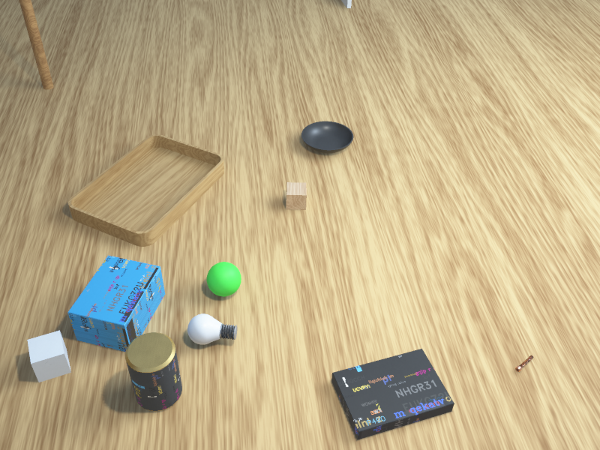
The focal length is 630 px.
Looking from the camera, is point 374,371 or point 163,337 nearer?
point 163,337

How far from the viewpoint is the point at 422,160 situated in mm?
1510

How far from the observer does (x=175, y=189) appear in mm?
1398

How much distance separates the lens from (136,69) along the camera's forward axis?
5.946 feet

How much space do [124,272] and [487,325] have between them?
2.150ft

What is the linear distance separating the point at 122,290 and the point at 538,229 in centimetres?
85.4

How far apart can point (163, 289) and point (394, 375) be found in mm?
445

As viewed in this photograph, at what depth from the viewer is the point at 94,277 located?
1094 millimetres

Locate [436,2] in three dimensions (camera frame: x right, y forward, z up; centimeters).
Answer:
(48.6, 223.3, 79.0)

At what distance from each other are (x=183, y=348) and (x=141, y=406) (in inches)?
5.01

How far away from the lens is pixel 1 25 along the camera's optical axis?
6.578 ft

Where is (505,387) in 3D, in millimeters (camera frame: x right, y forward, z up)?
(337, 1034, -267)

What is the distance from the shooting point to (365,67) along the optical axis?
73.11 inches

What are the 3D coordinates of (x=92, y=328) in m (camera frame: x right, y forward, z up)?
(-0.346, 1.048, -0.173)

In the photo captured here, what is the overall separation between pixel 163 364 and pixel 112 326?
155 millimetres

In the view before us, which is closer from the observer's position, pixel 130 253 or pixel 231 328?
pixel 231 328

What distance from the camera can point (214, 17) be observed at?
6.862ft

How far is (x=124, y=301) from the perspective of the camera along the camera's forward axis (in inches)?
41.52

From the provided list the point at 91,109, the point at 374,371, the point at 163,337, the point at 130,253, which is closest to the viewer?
the point at 163,337

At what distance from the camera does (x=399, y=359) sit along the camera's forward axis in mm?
1042

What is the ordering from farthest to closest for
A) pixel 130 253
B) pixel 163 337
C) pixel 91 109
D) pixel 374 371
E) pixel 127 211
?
pixel 91 109 → pixel 127 211 → pixel 130 253 → pixel 374 371 → pixel 163 337

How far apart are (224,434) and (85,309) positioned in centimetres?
31.0

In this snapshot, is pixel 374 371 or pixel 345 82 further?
pixel 345 82
